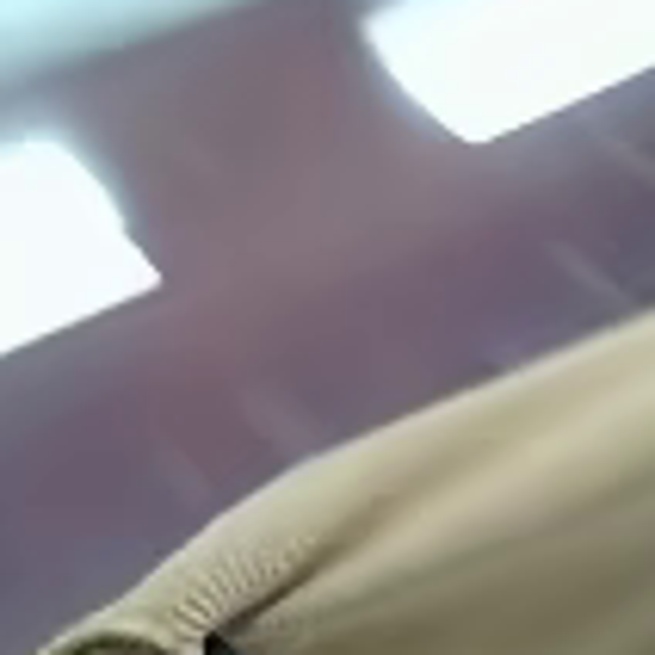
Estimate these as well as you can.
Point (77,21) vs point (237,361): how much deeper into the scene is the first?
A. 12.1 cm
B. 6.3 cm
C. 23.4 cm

C.

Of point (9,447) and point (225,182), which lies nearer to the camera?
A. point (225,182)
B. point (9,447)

B.

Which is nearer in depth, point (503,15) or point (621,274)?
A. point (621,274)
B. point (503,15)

A.

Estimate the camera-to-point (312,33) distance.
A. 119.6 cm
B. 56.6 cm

A.

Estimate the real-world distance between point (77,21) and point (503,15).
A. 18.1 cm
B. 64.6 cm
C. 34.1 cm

C.

